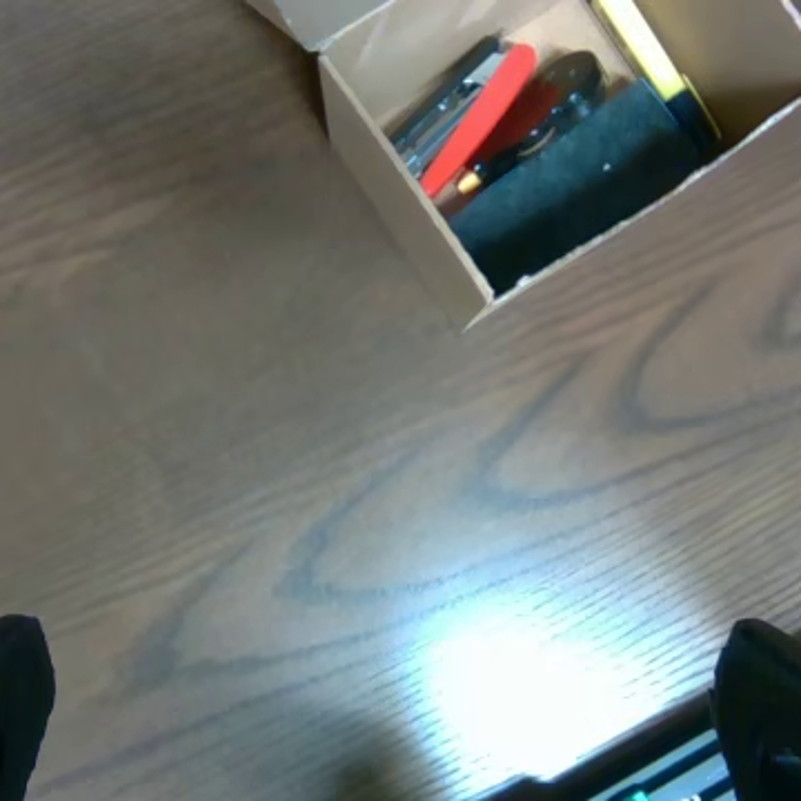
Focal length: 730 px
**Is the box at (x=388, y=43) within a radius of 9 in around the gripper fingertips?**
no

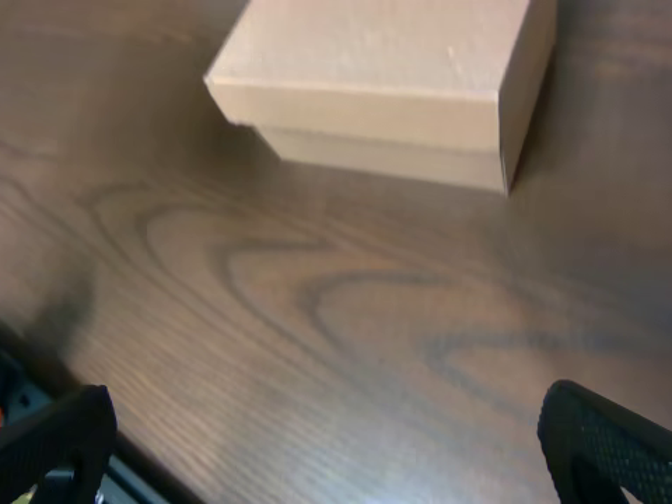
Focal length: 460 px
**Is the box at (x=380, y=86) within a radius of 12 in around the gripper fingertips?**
yes

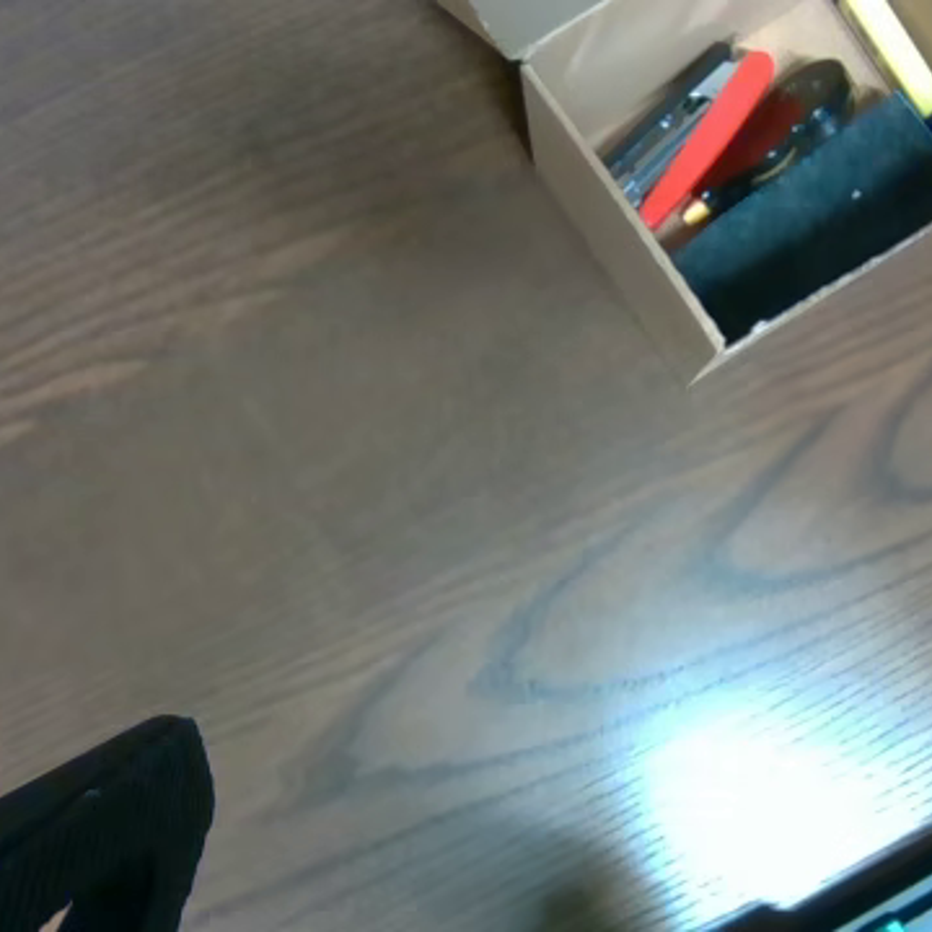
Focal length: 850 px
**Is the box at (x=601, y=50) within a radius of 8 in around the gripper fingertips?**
no

